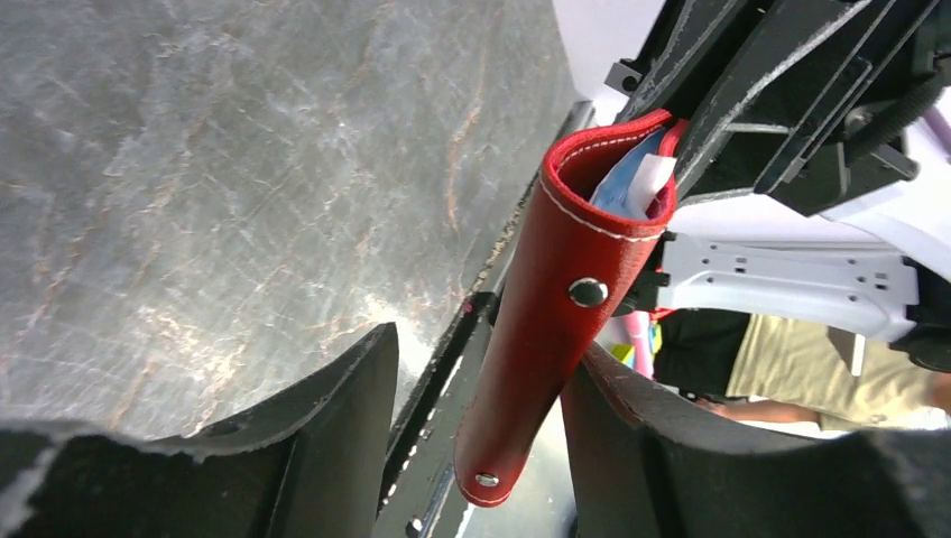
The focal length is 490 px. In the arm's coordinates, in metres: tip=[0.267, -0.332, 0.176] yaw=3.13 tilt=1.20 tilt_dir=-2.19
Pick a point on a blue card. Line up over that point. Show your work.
Blue card: at (619, 185)
Spot straight below the gripper: (203, 307)
Error right in the image ~ -0.023 m (as if seen from straight overhead; perspective puts the point's pixel right of the landing spot)
Error up in the image ~ 0.037 m
Image right, in the arm's axes = (cos(yaw), sin(yaw)) = (cos(3.13), sin(3.13)) = (-1.000, 0.012)
Image up, in the arm's axes = (-sin(yaw), cos(yaw)) = (-0.012, -1.000)
Move = error right * image right + error up * image up = -0.023 * (-1.000, 0.012) + 0.037 * (-0.012, -1.000) = (0.023, -0.037) m
Goal = tip + move = (0.267, -0.332) + (0.023, -0.037) = (0.290, -0.369) m
Length of the move = sqrt(0.023**2 + (-0.037)**2) = 0.044 m
Lined up to begin with (within 0.02 m)? 0.044 >= 0.02, so no
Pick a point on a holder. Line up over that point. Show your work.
Holder: at (550, 325)
Spot straight below the gripper: (203, 307)
Error right in the image ~ -0.032 m (as if seen from straight overhead; perspective puts the point's pixel right of the landing spot)
Error up in the image ~ 0.008 m (as if seen from straight overhead; perspective puts the point's pixel below the landing spot)
Image right, in the arm's axes = (cos(yaw), sin(yaw)) = (cos(3.13), sin(3.13)) = (-1.000, 0.012)
Image up, in the arm's axes = (-sin(yaw), cos(yaw)) = (-0.012, -1.000)
Move = error right * image right + error up * image up = -0.032 * (-1.000, 0.012) + 0.008 * (-0.012, -1.000) = (0.032, -0.008) m
Goal = tip + move = (0.267, -0.332) + (0.032, -0.008) = (0.299, -0.340) m
Length of the move = sqrt(0.032**2 + (-0.008)**2) = 0.033 m
Lined up to begin with (within 0.02 m)? 0.033 >= 0.02, so no
